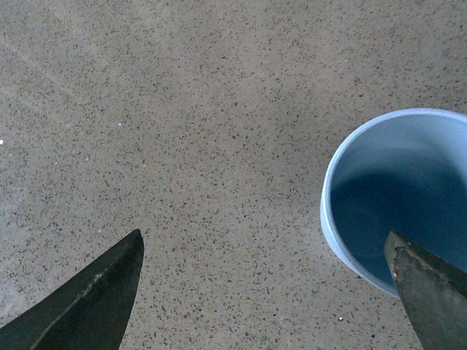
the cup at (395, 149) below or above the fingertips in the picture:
above
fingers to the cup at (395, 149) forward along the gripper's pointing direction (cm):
5.7
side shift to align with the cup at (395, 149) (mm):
right: 73
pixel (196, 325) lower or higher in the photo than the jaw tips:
lower
